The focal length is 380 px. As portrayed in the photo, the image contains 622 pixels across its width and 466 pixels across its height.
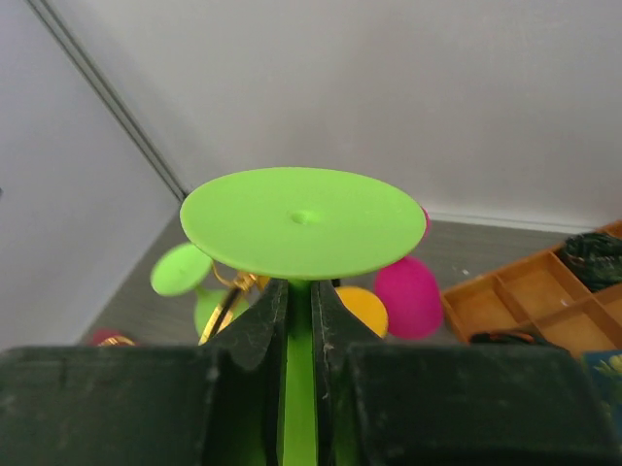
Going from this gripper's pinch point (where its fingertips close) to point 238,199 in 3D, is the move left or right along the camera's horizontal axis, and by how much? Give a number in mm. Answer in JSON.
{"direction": "left", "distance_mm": 20}

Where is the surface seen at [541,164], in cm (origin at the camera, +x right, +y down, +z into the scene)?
(35.6, -11.0, 57.1)

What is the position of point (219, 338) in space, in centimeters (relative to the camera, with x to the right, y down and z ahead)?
(-1.9, 2.3, 8.6)

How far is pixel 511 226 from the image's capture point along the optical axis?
65.7 centimetres

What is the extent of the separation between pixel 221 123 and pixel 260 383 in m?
0.792

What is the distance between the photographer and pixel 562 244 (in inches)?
21.34

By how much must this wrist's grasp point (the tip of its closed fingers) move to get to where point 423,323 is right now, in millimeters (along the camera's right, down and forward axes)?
(142, 85, 302)

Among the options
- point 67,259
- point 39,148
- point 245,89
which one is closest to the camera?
point 245,89

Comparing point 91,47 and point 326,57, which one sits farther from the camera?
point 91,47

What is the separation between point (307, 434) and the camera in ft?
0.382

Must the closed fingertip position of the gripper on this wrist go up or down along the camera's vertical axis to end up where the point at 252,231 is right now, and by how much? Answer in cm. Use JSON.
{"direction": "up", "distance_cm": 2.0}

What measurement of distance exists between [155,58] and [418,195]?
0.559 meters

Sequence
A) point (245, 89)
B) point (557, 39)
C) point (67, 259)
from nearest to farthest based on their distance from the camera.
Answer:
point (557, 39) → point (245, 89) → point (67, 259)

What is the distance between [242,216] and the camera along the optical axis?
0.388ft

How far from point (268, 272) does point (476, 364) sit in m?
0.069

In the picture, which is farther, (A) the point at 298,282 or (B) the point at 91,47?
(B) the point at 91,47

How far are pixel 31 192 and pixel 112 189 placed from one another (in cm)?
17.2

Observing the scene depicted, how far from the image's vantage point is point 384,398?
0.104 feet

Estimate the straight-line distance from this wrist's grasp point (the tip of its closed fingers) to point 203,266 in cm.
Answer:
29.9

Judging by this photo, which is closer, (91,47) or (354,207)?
(354,207)

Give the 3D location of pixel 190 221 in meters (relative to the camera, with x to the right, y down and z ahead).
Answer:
(-0.033, -0.005, 0.111)

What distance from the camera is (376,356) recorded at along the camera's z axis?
34 mm

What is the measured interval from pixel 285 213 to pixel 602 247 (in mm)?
561

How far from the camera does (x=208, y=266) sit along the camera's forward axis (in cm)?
42.4

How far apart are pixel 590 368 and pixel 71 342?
0.946 meters

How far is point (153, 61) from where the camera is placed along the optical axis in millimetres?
723

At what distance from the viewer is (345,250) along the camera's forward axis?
4.23 inches
